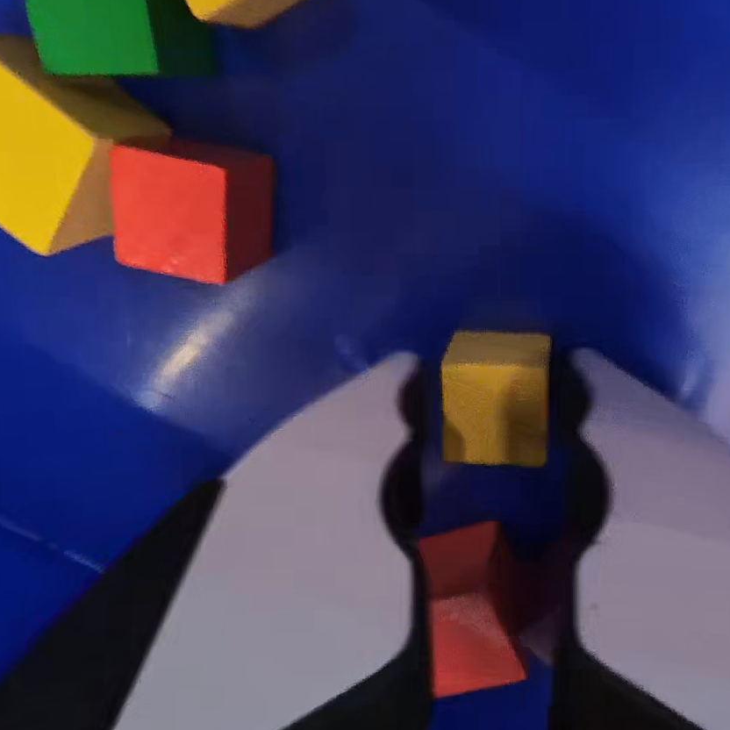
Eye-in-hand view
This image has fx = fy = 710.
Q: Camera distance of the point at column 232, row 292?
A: Roughly 16 centimeters
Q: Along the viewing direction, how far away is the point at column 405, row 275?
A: Roughly 15 centimeters
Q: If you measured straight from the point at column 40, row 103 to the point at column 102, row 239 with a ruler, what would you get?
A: Roughly 4 centimeters
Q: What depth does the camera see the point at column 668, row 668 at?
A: Roughly 6 centimeters
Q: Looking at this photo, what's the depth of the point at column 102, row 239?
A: Roughly 16 centimeters
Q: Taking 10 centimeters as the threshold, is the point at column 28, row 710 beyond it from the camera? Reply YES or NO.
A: NO
